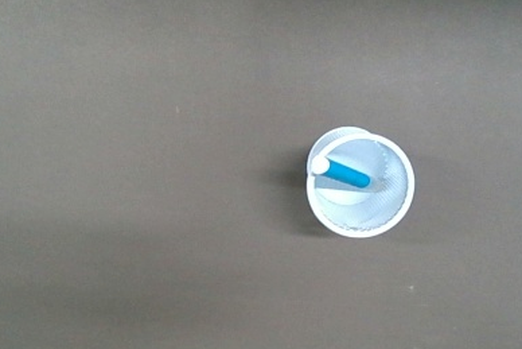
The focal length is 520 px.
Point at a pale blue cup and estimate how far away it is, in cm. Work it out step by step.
Position in the image: (377, 210)
Edges: (360, 128), (360, 237)
Apparent size = 237 - 128 = 109 px
Real size ≈ 9.4 cm
Depth = focal length × real size / apparent size = 520 × 9.4 / 109 = 44.8 cm
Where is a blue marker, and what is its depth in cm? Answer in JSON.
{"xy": [346, 173], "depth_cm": 45.6}
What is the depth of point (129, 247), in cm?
56.4
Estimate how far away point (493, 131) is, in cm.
51.7
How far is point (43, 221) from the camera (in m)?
0.565
